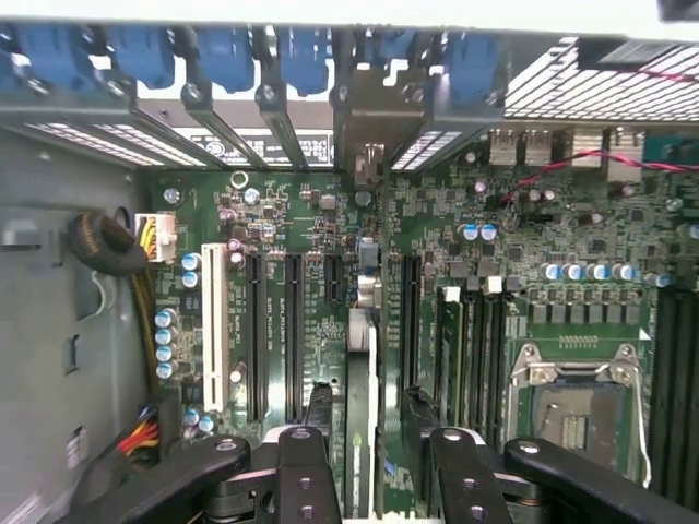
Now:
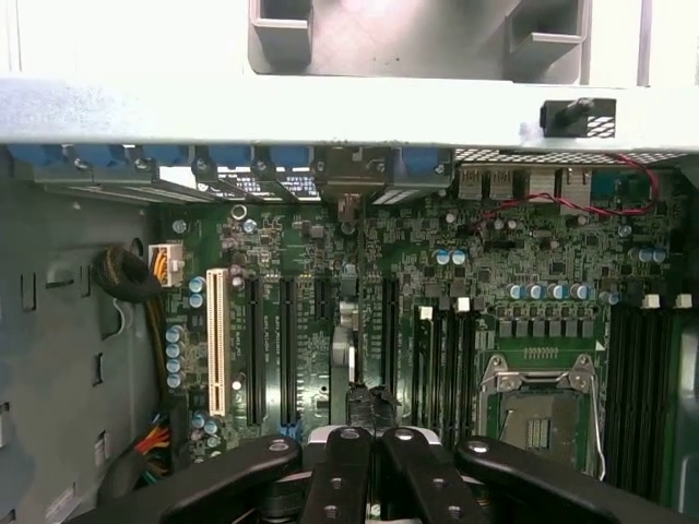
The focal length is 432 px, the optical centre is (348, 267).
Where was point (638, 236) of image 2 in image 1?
[689, 210]
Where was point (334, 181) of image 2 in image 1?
[361, 111]
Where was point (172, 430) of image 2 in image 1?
[161, 427]
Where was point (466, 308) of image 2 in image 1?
[498, 289]
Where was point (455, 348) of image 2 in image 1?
[483, 336]
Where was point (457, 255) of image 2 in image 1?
[486, 230]
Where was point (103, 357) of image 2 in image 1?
[79, 340]
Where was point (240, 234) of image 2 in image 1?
[241, 204]
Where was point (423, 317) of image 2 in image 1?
[449, 299]
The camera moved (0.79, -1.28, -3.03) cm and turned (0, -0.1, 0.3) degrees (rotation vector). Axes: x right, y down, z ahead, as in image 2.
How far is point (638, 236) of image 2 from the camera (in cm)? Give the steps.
In image 1: (689, 210)
Lens distortion: small
Without the rotation = (689, 210) rotated by (0, 0.1, -0.3) degrees = (690, 208)
Shift in x = 690 - 638 = 52 px
Pixels from centre = 690 - 348 = 342 px
Depth = (focal length * move right - pixels from centre * move ahead) / shift = (432 * 0.79 - 342 * (-3.03)) / 52 = (341.28 - (-1036.26)) / 52 = 1377.54 / 52 = 26.5 cm
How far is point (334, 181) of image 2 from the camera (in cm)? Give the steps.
In image 1: (361, 111)
Lens distortion: small
Without the rotation = (361, 111) rotated by (0, 0.1, -0.3) degrees = (361, 111)
Shift in y = 111 - 181 = -70 px
Pixels from centre = 111 - 267 = -156 px
Depth = (focal length * move down - pixels from centre * move ahead) / shift = (432 * (-1.28) - (-156) * (-3.03)) / (-70) = (-552.96 - 472.68) / (-70) = -1025.64 / (-70) = 14.7 cm
